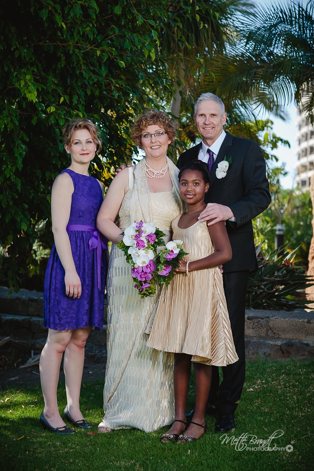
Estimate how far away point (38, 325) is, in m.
6.902
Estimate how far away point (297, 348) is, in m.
5.609
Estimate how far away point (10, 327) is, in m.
6.980
